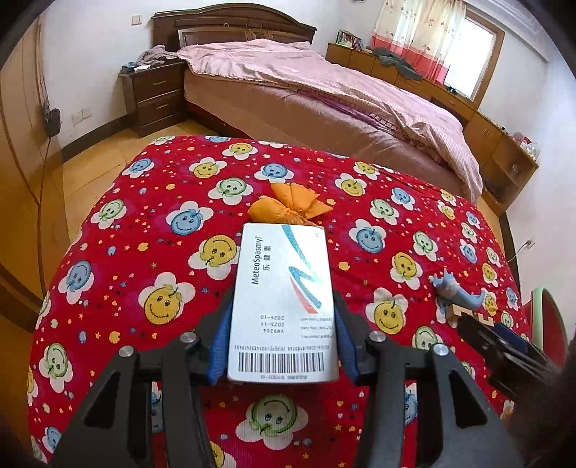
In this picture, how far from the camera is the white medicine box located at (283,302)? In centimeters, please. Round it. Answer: I'd estimate 10 centimeters.
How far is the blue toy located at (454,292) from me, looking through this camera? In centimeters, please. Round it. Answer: Roughly 15 centimeters from the viewpoint.
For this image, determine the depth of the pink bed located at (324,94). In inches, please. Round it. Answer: Its depth is about 31 inches.
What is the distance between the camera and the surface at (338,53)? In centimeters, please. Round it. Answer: Roughly 238 centimeters from the viewpoint.
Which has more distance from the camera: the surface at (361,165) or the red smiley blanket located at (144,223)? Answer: The surface at (361,165) sits farther back.
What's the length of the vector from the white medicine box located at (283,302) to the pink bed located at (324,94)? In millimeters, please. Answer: 969 millimeters
